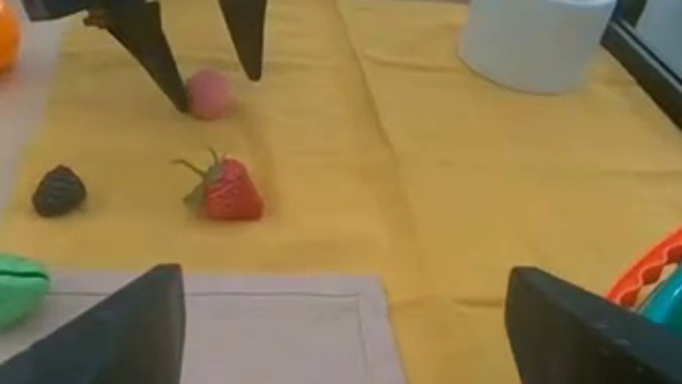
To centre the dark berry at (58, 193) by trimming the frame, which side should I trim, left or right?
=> right
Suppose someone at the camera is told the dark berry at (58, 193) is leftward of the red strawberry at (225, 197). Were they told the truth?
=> yes
